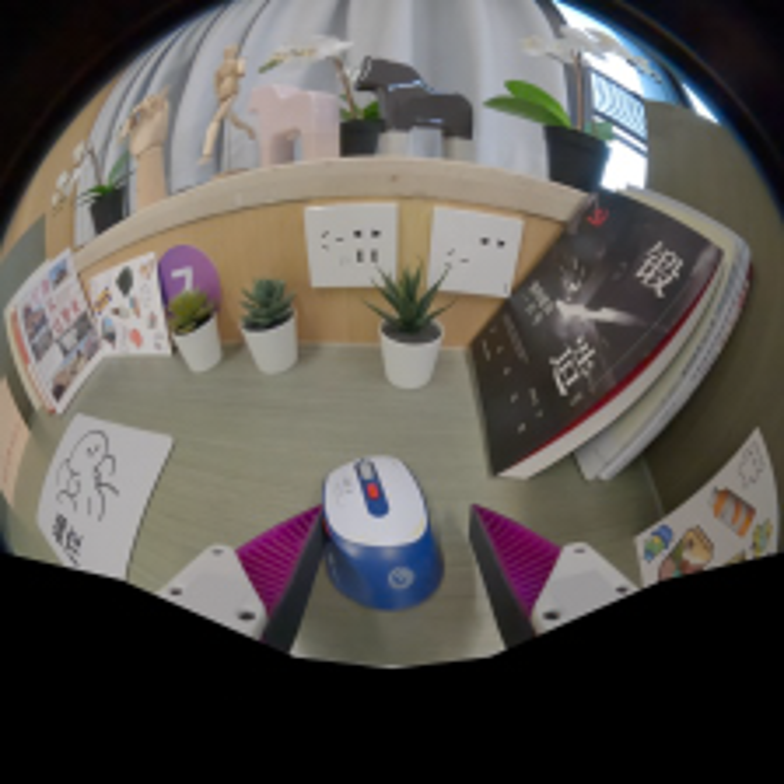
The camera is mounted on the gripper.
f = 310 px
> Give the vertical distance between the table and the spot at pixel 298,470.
Its height is 0.0 centimeters.
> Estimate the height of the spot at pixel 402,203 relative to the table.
It's 16.3 centimeters up.
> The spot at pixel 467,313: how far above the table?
Its height is 4.8 centimeters.
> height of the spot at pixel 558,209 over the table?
Its height is 18.1 centimeters.
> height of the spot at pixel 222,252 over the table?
Its height is 12.4 centimeters.
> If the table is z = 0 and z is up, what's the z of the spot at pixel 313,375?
It's 0.0 centimeters up.
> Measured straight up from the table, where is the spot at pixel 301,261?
Its height is 10.4 centimeters.
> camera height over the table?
The camera is at 20.4 centimeters.
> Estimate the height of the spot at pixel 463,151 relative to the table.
It's 22.7 centimeters up.
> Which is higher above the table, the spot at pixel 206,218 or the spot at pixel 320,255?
The spot at pixel 206,218 is higher.
